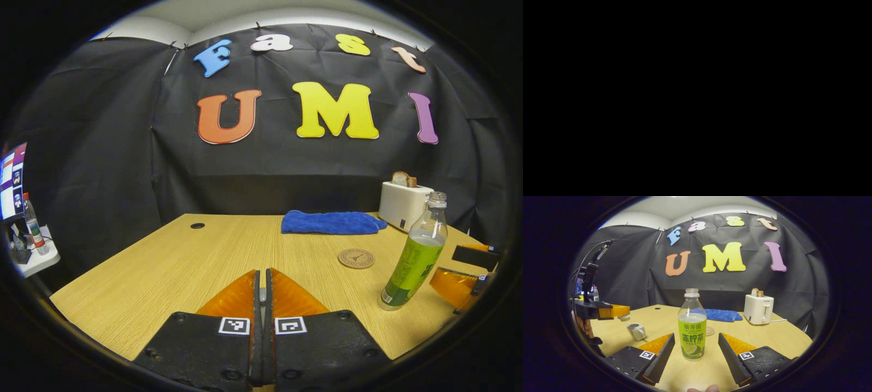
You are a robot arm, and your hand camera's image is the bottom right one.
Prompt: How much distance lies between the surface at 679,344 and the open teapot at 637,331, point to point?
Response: 16.0 centimeters

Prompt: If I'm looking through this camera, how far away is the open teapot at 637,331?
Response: 22.8 centimeters

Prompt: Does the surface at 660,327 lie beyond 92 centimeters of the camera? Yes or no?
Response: no

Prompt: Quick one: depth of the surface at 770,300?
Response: 31.2 centimeters

